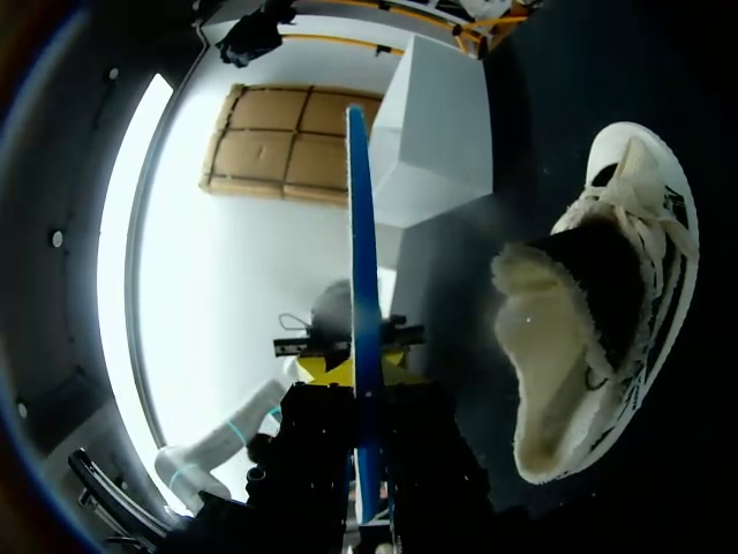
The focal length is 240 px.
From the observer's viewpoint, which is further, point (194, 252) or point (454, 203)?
point (194, 252)

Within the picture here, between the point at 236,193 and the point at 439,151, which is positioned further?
the point at 236,193

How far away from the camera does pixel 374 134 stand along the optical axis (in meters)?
0.618

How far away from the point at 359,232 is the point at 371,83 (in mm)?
1772

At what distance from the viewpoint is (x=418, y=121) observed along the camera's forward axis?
0.267m

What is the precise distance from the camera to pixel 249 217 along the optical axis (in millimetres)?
1359

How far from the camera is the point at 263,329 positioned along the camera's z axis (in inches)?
55.37

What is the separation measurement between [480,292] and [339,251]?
47.81 inches

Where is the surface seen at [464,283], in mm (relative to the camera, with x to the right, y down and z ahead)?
(140, 14, 344)

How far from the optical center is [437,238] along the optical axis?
1.496ft

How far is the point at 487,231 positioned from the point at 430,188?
4.02 inches

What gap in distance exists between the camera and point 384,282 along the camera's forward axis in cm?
133.7

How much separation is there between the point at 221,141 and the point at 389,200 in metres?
1.442

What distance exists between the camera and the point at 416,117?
26.6 cm

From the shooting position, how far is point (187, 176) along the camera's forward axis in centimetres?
125.5

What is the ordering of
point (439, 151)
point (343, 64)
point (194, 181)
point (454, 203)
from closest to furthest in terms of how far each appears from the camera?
point (439, 151), point (454, 203), point (343, 64), point (194, 181)

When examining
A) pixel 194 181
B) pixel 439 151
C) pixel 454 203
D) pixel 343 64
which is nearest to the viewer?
pixel 439 151

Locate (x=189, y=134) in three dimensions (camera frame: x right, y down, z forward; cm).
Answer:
(-134.2, -103.9, 122.7)

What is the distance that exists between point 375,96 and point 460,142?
1.425m

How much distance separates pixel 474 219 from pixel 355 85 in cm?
157.8

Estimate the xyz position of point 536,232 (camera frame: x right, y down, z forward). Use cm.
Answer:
(17.4, -4.3, 20.9)

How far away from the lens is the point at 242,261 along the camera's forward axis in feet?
4.477
